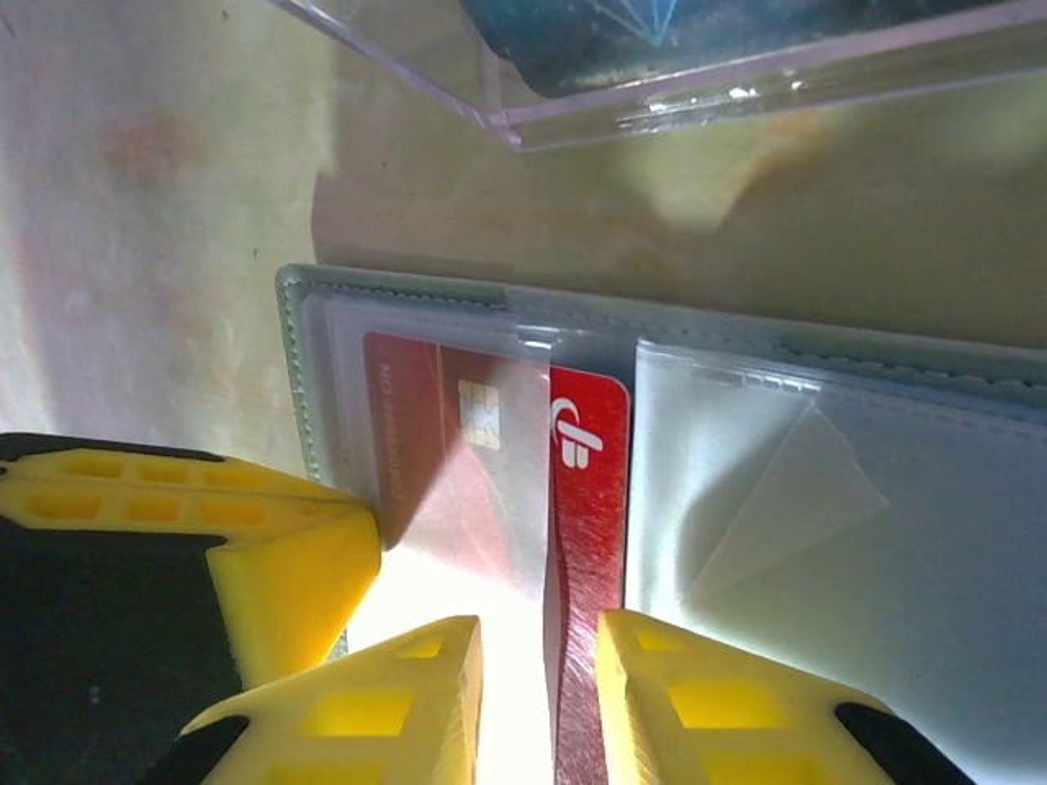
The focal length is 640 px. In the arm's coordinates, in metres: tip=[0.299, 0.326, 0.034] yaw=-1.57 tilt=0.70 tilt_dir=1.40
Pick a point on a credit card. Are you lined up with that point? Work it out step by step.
Credit card: at (588, 475)
Going straight down, the gripper lands at: (589, 600)
Error right in the picture ≈ -0.001 m
Error up in the picture ≈ 0.022 m
Picture right, in the arm's axes = (cos(yaw), sin(yaw)) = (cos(-1.57), sin(-1.57)) = (0.001, -1.000)
Picture up, in the arm's axes = (-sin(yaw), cos(yaw)) = (1.000, 0.001)
Move = error right · picture right + error up · picture up = -0.001 · (0.001, -1.000) + 0.022 · (1.000, 0.001) = (0.022, 0.001) m
Target = tip + move = (0.299, 0.326) + (0.022, 0.001) = (0.321, 0.327) m
Length of the move = √(0.022² + 0.001²) = 0.022 m
Lined up (within 0.02 m)? 0.022 ≥ 0.02, so no
